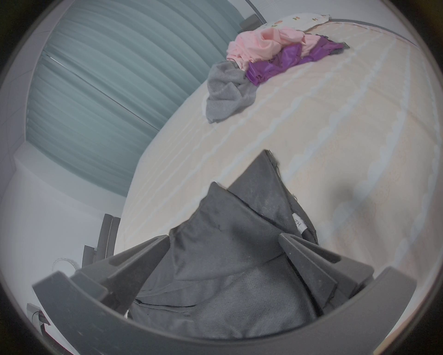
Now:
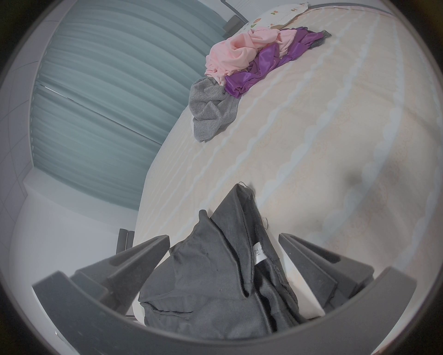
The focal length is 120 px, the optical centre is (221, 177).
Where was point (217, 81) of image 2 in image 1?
[238, 66]
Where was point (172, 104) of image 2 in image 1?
[174, 90]
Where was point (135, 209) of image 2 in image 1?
[123, 195]
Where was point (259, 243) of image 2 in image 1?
[296, 214]
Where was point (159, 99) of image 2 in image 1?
[163, 83]
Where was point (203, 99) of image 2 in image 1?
[224, 79]
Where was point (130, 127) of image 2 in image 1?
[129, 109]
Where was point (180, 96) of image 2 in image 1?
[184, 84]
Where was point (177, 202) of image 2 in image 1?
[179, 182]
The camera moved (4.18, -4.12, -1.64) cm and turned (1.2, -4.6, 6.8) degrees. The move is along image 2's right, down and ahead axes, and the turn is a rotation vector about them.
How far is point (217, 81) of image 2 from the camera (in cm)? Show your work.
In image 1: (238, 66)
Lens distortion: too large to triangulate
Estimated depth ≈ 25.8 cm
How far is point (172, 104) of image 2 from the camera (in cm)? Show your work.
In image 1: (174, 90)
Lens distortion: too large to triangulate
Estimated depth ≈ 120.3 cm
